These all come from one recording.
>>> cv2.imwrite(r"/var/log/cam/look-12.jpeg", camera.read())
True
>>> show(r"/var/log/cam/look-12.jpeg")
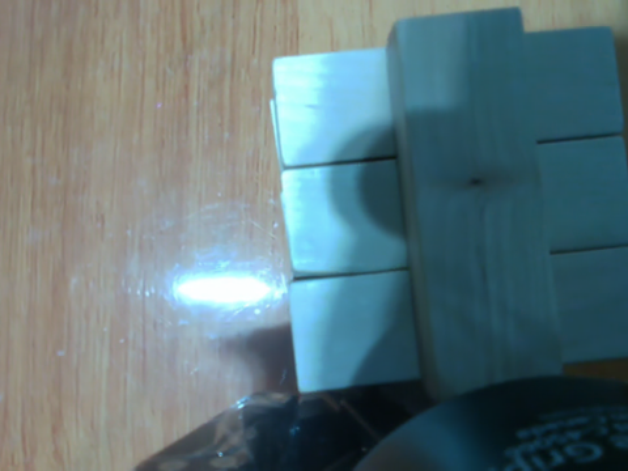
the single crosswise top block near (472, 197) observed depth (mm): 120
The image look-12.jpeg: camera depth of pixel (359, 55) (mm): 134
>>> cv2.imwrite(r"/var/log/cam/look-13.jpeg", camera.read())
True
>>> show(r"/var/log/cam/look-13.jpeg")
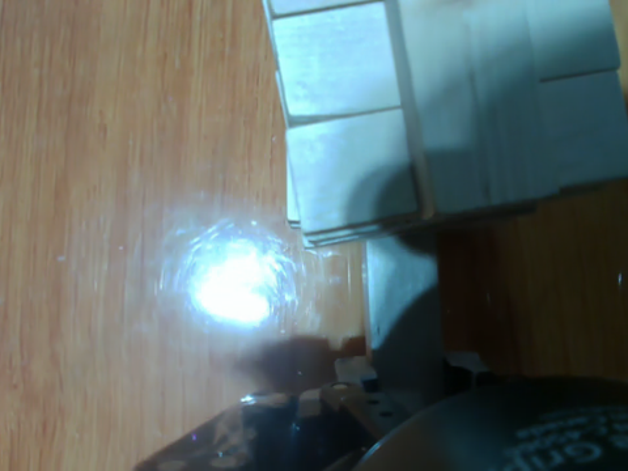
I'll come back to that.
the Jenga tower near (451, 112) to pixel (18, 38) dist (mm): 206
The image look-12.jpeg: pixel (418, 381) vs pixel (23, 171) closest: pixel (418, 381)
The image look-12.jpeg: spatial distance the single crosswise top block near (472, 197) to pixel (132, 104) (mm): 170
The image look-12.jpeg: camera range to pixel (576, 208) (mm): 130
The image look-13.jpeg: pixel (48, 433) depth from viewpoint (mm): 244
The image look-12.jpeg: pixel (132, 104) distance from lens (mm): 244
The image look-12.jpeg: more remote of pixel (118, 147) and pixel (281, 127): pixel (118, 147)
